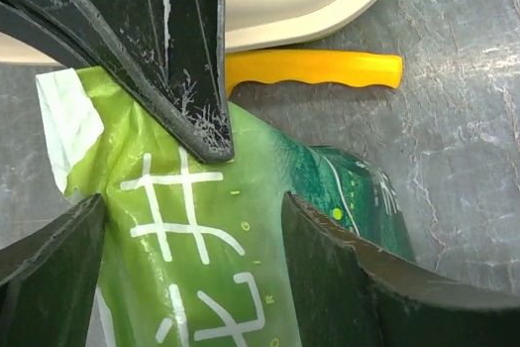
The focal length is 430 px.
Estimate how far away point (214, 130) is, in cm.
15.0
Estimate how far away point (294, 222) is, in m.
0.133
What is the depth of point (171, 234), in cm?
14.1
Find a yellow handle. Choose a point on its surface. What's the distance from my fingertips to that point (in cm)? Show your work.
Where the fingertips would meet: at (194, 205), depth ≈ 14.9 cm
Yellow handle: at (355, 68), depth ≈ 28.4 cm
Ahead = object depth − fingertip depth = 28.4 − 14.9 = 13.5 cm
Right of the fingertips ≈ 10.5 cm
Down from the fingertips ≈ -7.4 cm
Straight-line distance = √(ahead² + right² + down²) = √(13.5² + 10.5² + (-7.4)²) = 18.6 cm
